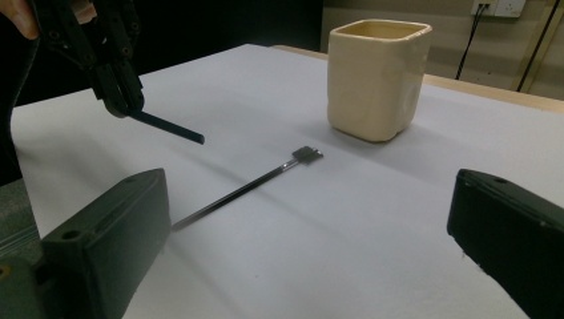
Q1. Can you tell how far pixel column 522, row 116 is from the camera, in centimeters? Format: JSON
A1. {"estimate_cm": 34.5}

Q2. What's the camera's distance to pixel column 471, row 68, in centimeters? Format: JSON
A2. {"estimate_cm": 129.8}

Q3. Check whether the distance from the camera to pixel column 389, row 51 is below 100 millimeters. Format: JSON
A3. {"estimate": false}

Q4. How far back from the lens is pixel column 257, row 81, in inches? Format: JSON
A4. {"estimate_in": 19.6}

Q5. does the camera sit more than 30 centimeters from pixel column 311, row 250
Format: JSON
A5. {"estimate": false}

